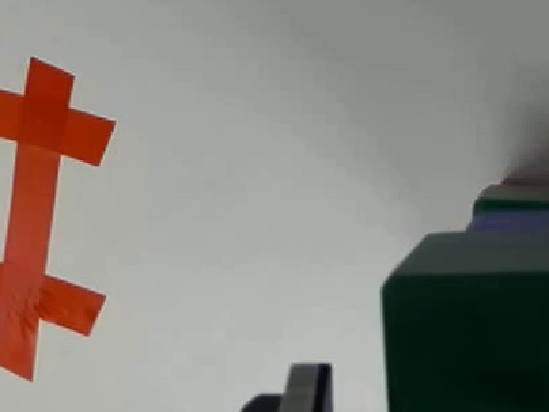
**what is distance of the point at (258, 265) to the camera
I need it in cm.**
35.5 centimetres

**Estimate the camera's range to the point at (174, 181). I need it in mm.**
360 millimetres

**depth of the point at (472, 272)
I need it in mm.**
132 millimetres

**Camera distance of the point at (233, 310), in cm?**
36.0 centimetres

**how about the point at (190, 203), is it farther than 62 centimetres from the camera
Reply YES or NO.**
NO

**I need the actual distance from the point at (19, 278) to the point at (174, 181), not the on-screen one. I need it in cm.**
7.7 centimetres

